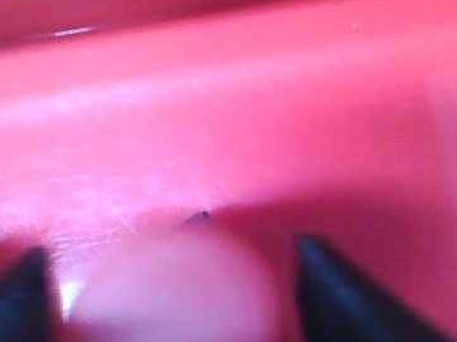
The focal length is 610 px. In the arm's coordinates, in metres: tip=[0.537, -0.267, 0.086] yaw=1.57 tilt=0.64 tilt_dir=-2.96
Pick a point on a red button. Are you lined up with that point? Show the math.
Red button: at (170, 327)
Going straight down, the gripper lands at: (180, 288)
Error right in the picture ~ 0.002 m
Error up in the picture ~ -0.006 m
Picture right, in the arm's axes = (cos(yaw), sin(yaw)) = (cos(1.57), sin(1.57)) = (0.001, 1.000)
Picture up, in the arm's axes = (-sin(yaw), cos(yaw)) = (-1.000, 0.001)
Move = error right * picture right + error up * picture up = 0.002 * (0.001, 1.000) + (-0.006) * (-1.000, 0.001) = (0.006, 0.002) m
Goal = tip + move = (0.537, -0.267) + (0.006, 0.002) = (0.543, -0.265) m
Distance to move = sqrt(0.006**2 + 0.002**2) = 0.006 m
Lined up (within 0.02 m)? 0.006 < 0.02, so yes
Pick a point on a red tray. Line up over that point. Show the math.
Red tray: at (273, 111)
Going straight down, the gripper lands at: (180, 288)
Error right in the picture ~ 0.022 m
Error up in the picture ~ 0.048 m
Picture right, in the arm's axes = (cos(yaw), sin(yaw)) = (cos(1.57), sin(1.57)) = (0.001, 1.000)
Picture up, in the arm's axes = (-sin(yaw), cos(yaw)) = (-1.000, 0.001)
Move = error right * picture right + error up * picture up = 0.022 * (0.001, 1.000) + 0.048 * (-1.000, 0.001) = (-0.048, 0.022) m
Goal = tip + move = (0.537, -0.267) + (-0.048, 0.022) = (0.489, -0.245) m
Distance to move = sqrt((-0.048)**2 + 0.022**2) = 0.053 m
Lined up already (within 0.02 m)? 0.053 >= 0.02, so no
